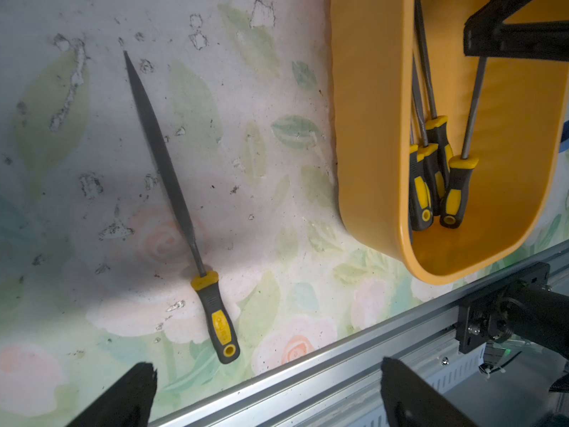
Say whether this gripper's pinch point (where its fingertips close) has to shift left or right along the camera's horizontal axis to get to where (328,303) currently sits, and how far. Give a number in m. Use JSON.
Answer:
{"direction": "right", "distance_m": 0.042}

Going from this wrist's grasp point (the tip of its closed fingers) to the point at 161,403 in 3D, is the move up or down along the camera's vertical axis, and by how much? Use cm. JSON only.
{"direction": "down", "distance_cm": 6.2}

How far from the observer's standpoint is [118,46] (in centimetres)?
11.2

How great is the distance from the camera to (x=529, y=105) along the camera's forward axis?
193 millimetres

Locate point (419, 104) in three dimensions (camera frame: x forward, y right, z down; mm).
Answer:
(197, 104, -79)

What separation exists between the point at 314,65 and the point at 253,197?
0.090 meters

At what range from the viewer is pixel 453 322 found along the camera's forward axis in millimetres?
297

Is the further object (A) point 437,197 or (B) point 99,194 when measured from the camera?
(A) point 437,197

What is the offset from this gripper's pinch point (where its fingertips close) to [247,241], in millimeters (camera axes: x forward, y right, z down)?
(65, -19, -37)

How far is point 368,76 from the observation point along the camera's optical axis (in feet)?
0.423

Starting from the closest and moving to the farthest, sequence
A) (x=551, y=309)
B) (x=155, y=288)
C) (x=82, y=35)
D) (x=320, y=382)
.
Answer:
(x=82, y=35) < (x=155, y=288) < (x=320, y=382) < (x=551, y=309)

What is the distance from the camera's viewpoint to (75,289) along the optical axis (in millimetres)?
116

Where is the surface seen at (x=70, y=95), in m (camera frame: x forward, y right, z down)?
(0.106, -0.099, -0.051)

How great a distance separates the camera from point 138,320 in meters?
0.132

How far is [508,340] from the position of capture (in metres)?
0.350

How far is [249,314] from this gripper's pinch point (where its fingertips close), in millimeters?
77

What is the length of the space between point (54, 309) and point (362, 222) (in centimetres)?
17.7

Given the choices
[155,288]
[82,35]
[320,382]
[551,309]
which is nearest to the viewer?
[82,35]

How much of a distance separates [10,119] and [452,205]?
0.930 feet

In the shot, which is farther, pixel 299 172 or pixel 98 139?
pixel 299 172

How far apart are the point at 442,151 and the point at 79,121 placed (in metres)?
0.246

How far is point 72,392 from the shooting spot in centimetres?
12.2

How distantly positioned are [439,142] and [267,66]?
0.493ft

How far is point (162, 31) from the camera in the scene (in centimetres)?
12.0

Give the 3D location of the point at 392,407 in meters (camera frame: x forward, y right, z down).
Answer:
(0.082, 0.037, 0.063)

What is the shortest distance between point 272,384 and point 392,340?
136 millimetres

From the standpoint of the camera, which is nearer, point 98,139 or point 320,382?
point 98,139
